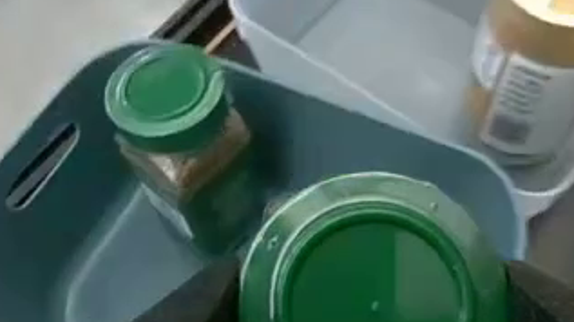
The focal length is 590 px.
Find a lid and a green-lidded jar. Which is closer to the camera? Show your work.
Lid: pixel (375, 274), depth ≈ 9.6 cm
Green-lidded jar: pixel (181, 132), depth ≈ 21.1 cm
Compare the depths: 9.6 < 21.1
Answer: lid
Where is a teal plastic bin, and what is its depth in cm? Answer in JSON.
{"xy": [62, 255], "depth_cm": 29.1}
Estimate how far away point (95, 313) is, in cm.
29.0
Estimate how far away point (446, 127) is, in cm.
32.5
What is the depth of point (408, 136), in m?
0.240
